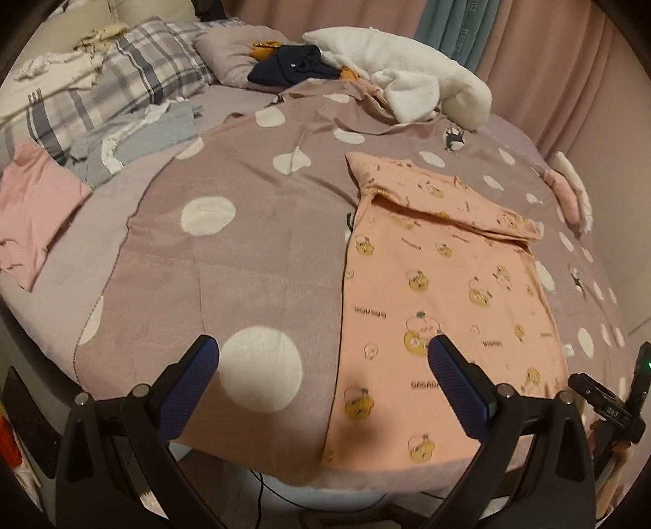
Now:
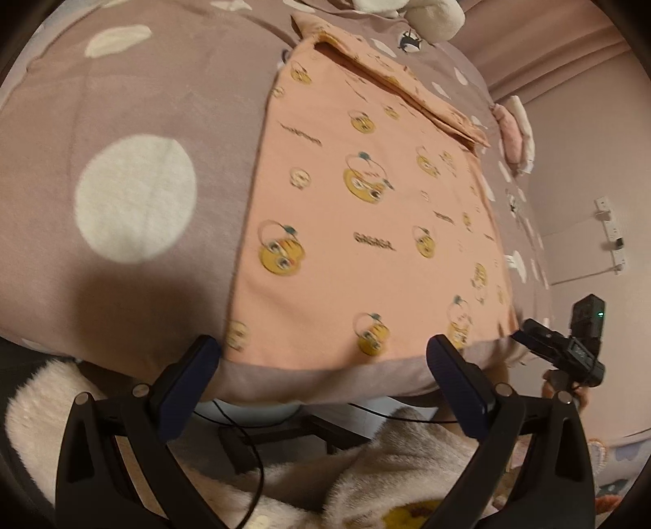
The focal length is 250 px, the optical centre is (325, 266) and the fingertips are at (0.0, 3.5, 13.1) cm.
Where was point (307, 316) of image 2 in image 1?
[375, 441]
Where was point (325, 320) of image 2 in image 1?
[387, 442]
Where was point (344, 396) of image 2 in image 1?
[403, 487]
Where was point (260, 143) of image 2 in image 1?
[341, 327]
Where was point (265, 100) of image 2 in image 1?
[340, 283]
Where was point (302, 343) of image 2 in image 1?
[372, 457]
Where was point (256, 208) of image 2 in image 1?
[342, 379]
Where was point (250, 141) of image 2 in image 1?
[334, 327]
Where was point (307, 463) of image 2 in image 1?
out of view
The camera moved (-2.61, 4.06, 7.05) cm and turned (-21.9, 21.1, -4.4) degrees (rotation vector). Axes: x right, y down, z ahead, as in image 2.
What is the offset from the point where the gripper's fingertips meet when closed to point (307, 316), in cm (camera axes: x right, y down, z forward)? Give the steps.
In image 1: (375, 441)
Lens distortion: too large to triangulate
Depth ≈ 11.7 cm
Right of the camera = (x - centre x) × depth / focal length = (307 - 325) × 11.7 / 250 = -0.8 cm
Down from the camera = (y - centre y) × depth / focal length = (316 - 266) × 11.7 / 250 = 2.3 cm
Offset = (right, down, depth) - fingertips = (-0.8, 2.3, 11.7) - (0.0, 3.5, 13.1) = (-0.8, -1.2, -1.4) cm
Between the fingers? maybe
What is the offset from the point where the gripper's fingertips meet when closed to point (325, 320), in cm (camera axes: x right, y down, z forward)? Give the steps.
In image 1: (387, 442)
Lens distortion: too large to triangulate
Depth ≈ 12.2 cm
Right of the camera = (x - centre x) × depth / focal length = (325 - 325) × 12.2 / 250 = 0.0 cm
Down from the camera = (y - centre y) × depth / focal length = (320 - 266) × 12.2 / 250 = 2.6 cm
Offset = (right, down, depth) - fingertips = (0.0, 2.6, 12.2) - (0.0, 3.5, 13.1) = (0.0, -0.9, -0.9) cm
Between the fingers? yes
